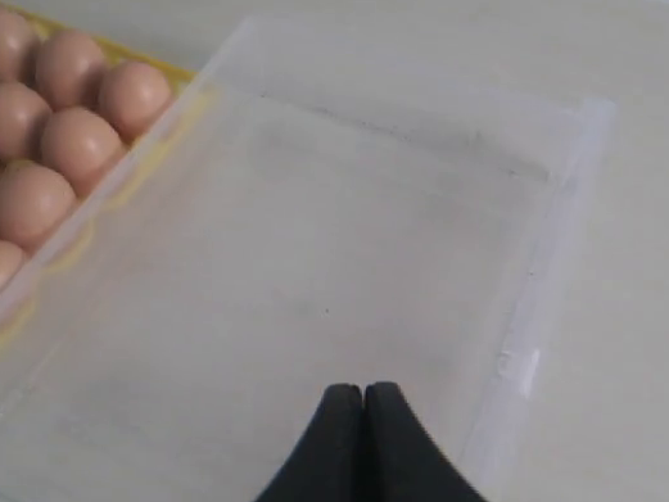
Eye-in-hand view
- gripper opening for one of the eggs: 4 centimetres
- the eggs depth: 34 centimetres
